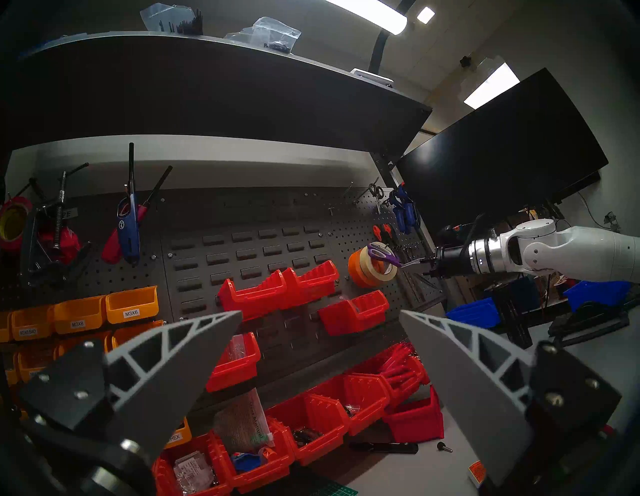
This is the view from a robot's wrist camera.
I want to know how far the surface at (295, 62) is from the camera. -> The camera is 56.3 cm from the surface at (295, 62).
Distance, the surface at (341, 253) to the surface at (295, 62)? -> Looks like 54.7 cm.
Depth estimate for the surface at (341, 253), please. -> The camera is 77.5 cm from the surface at (341, 253).
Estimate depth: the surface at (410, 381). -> 48.1 cm, roughly.
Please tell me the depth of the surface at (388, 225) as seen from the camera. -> I'd estimate 90.1 cm.
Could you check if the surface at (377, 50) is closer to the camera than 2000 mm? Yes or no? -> yes
